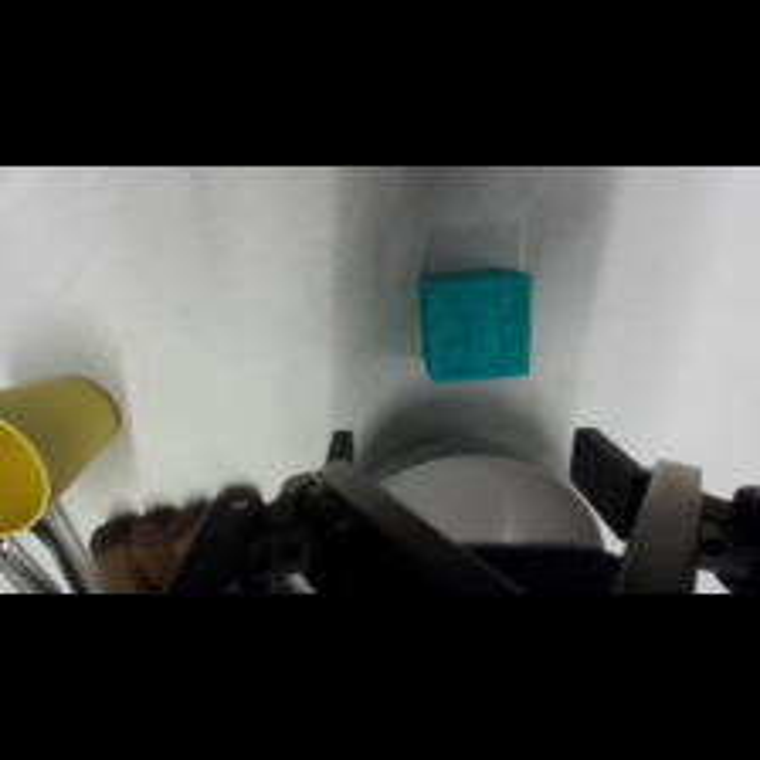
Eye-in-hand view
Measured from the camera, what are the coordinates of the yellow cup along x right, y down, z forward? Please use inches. (-7.0, 1.0, 8.8)
